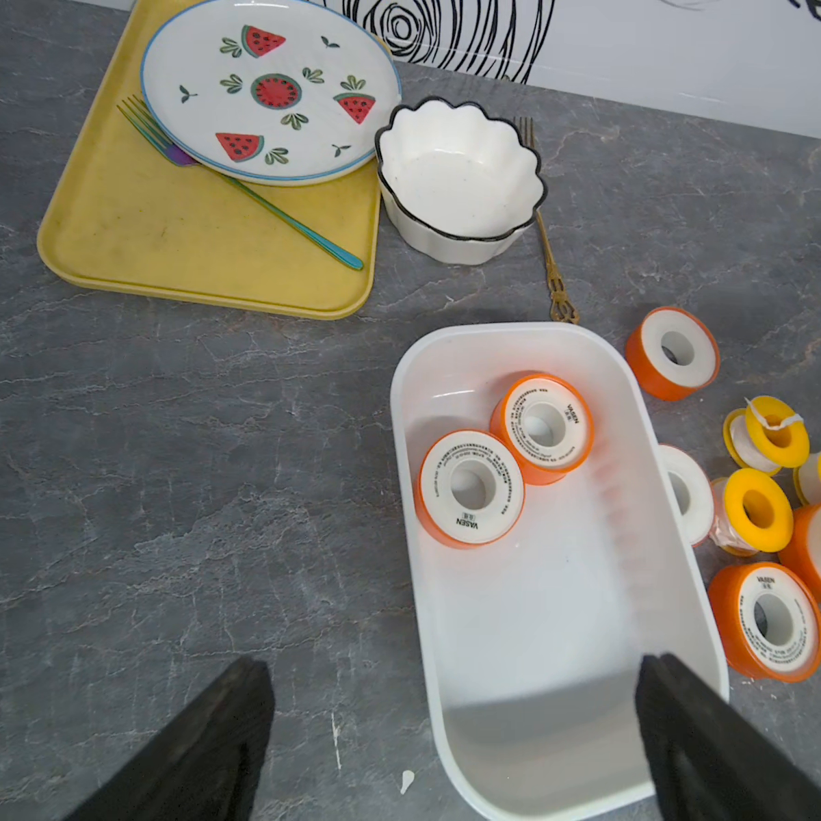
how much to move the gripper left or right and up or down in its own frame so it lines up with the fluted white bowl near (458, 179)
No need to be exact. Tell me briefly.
Move 1 centimetre right and 8 centimetres up.
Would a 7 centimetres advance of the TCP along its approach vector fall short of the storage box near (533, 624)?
Yes.
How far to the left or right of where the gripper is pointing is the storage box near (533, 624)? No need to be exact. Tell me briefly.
5 centimetres right, approximately.
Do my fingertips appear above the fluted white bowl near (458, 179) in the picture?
No.
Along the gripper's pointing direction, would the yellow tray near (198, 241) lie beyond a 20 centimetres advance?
Yes.
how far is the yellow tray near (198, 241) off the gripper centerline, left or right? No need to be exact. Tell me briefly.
Should be 19 centimetres left.
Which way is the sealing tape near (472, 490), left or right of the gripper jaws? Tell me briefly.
Right for the sealing tape near (472, 490).
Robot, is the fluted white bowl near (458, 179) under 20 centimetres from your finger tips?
No.
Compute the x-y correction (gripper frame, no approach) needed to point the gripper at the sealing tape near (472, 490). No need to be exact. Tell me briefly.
Move the gripper 1 centimetre right and 9 centimetres down.
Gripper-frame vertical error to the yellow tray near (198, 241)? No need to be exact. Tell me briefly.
It's 4 centimetres up.
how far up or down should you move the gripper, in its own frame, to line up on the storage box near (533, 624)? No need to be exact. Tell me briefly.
Shift 16 centimetres down.
